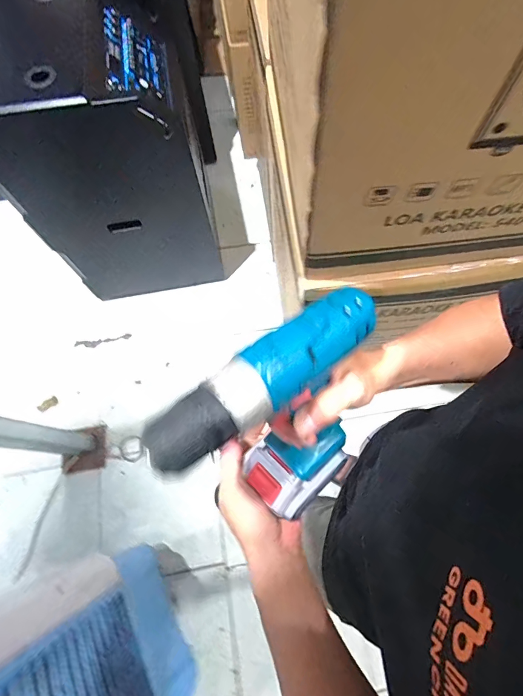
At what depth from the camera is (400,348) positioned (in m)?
0.366

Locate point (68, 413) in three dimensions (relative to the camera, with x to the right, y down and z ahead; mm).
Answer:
(-705, 234, 1509)

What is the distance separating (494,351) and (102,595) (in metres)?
0.819

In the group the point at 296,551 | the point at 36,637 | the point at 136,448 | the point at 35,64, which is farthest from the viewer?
the point at 136,448

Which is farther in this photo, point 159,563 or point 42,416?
point 42,416

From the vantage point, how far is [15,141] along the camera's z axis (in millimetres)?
948

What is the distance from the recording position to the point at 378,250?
0.593m

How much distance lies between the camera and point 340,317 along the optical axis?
27.2cm

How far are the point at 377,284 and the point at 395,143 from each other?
0.290 m

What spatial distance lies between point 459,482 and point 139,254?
1.299 m

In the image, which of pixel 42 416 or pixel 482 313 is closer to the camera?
pixel 482 313

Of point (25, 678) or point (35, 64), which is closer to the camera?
point (25, 678)

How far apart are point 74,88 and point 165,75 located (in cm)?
36.3

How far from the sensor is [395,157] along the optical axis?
452mm

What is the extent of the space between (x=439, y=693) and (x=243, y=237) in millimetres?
1659

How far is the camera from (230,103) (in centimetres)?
190.7

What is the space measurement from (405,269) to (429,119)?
30.4 cm

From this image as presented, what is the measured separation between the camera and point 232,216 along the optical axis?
1724 mm

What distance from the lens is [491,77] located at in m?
0.323

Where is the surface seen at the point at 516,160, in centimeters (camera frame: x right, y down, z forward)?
(29.2, -21.6, 41.7)

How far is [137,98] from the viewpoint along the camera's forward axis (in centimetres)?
88.2

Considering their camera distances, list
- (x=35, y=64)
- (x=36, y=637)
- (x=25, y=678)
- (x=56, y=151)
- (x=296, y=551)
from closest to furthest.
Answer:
(x=296, y=551) → (x=25, y=678) → (x=36, y=637) → (x=35, y=64) → (x=56, y=151)

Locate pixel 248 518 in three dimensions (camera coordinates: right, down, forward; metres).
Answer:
(-0.010, 0.155, 0.370)
